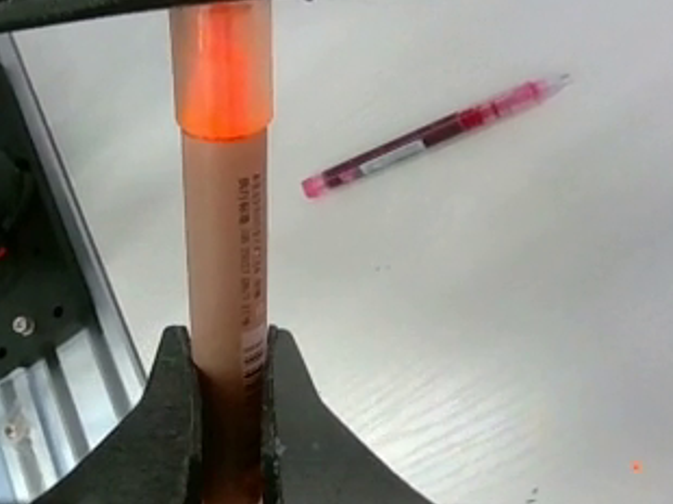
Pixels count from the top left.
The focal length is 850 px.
Guess how far the surface at column 37, row 283 is from the lens. Answer in cm. A rough figure will do. Use a full sentence. Along the camera's viewing axis, the surface at column 37, row 283 is 43 centimetres out.
Estimate how far from the lens the surface at column 270, row 350 is. Answer in cm. A rough figure will do. Use a full sentence. The image puts the surface at column 270, row 350 at a depth of 13 centimetres.
Quick one: how much further out is the surface at column 57, row 207 than the surface at column 350, row 190? Answer in cm. A rough figure will do. Use a full sentence. From the camera, the surface at column 57, row 207 is more distant than the surface at column 350, row 190 by 6 centimetres.
distance from camera to the surface at column 537, row 235? Answer in cm. A rough figure will do. Use a full sentence. In this image, the depth of the surface at column 537, row 235 is roughly 35 centimetres.
Estimate depth: the surface at column 656, row 429. Answer in cm. A rough figure will do. Use a full sentence. The distance between the camera and the surface at column 656, row 429 comes out to 32 centimetres.
How long would a straight line from the surface at column 270, row 350 to the surface at column 537, row 235 be? Answer in cm. A rough figure will do. Use a full sentence. In the real scene, the surface at column 270, row 350 and the surface at column 537, row 235 are separated by 24 centimetres, point to point.
